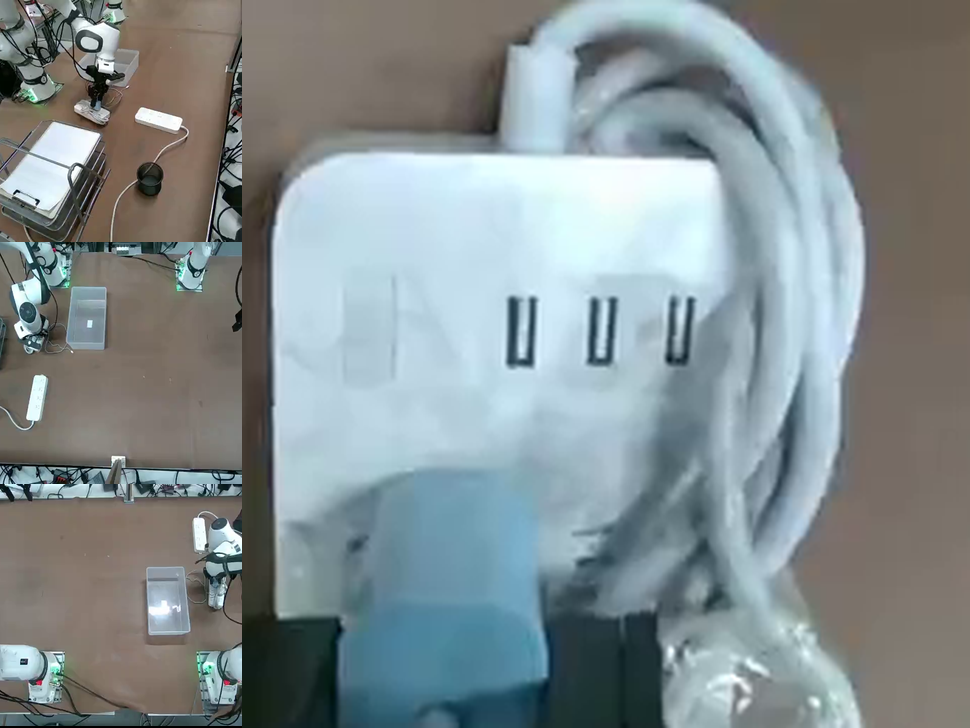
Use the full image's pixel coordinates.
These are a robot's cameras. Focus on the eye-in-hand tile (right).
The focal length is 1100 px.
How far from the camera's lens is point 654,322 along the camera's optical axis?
0.185 metres

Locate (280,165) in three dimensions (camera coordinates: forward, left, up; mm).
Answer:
(187, 57, 35)

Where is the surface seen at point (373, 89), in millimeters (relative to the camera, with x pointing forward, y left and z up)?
(191, 42, 49)

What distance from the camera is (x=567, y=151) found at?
18.3 centimetres

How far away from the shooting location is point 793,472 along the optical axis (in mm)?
184

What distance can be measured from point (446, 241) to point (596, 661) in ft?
0.237

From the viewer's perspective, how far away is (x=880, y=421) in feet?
0.913

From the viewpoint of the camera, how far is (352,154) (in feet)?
0.552

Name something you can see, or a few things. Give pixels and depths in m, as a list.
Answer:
- charger (437, 633): 0.132 m

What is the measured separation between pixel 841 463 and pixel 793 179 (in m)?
0.112

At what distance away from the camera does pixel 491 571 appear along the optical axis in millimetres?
143

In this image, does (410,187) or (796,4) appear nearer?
(410,187)

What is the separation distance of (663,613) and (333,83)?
0.109 meters

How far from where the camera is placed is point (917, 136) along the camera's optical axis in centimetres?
25.6

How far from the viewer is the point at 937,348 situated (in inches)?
11.03

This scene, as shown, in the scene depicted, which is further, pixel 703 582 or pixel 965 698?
pixel 965 698

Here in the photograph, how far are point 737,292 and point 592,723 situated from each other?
88 mm

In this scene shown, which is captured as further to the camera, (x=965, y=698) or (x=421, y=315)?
(x=965, y=698)
